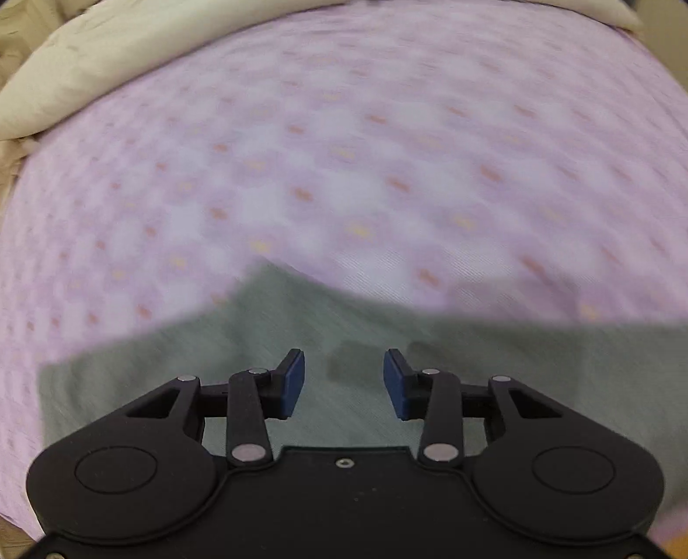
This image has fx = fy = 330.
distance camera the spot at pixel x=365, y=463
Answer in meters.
Depth: 0.061 m.

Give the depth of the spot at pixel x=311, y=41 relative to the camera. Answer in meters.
Looks like 0.384 m.

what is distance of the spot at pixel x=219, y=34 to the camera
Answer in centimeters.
43.5 cm, roughly.

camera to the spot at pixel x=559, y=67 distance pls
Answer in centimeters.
Looks like 31.9 cm.

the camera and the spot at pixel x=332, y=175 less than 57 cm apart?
yep

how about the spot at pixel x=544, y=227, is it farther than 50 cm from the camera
nope

